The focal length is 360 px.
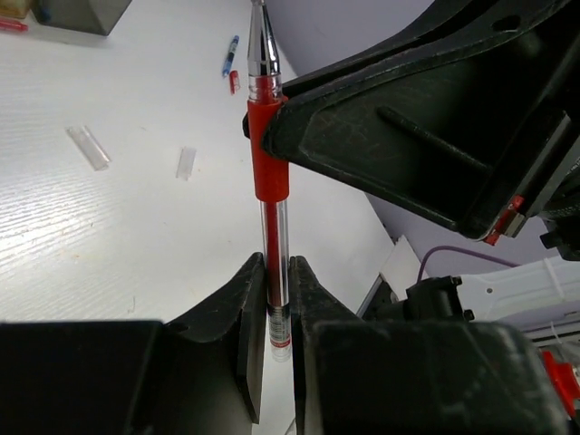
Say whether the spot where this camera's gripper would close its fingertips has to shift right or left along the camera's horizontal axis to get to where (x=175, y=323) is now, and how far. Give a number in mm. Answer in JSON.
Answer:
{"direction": "left", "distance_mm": 20}

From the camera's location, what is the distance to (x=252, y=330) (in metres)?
0.09

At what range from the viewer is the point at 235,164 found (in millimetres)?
470

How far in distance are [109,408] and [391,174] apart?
102 millimetres

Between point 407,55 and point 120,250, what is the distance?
0.937 feet

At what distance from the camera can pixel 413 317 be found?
1.599 ft

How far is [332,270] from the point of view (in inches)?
21.34

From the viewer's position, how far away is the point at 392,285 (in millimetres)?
663

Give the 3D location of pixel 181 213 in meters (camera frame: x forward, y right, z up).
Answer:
(0.373, -0.117, 0.010)

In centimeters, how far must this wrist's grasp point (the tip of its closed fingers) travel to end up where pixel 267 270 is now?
2.3

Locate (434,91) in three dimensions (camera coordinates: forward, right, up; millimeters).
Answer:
(107, 43, 40)

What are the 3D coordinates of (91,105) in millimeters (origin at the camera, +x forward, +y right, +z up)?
(343, -197, 114)

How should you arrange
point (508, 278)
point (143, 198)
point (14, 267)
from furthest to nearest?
point (508, 278), point (143, 198), point (14, 267)

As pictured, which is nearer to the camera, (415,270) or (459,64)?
(459,64)

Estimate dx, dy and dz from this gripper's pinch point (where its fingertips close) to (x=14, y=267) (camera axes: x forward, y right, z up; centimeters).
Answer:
(9.7, -18.9, -1.6)

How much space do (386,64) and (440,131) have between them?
31 millimetres

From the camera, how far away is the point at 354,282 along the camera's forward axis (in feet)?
1.89

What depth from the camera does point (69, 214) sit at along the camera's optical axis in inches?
11.33

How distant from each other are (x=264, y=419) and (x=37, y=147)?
0.32 metres

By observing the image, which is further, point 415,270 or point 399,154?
point 415,270

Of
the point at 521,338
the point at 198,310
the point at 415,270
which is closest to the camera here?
the point at 521,338

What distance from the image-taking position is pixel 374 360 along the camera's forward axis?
0.03 meters

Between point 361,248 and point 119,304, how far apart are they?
439mm

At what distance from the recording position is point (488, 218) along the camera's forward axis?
0.12 meters

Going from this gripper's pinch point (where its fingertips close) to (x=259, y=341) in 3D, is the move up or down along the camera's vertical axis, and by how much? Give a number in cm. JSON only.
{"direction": "down", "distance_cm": 2.3}

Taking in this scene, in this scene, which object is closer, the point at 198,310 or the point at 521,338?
the point at 521,338

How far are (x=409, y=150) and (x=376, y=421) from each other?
0.322 ft
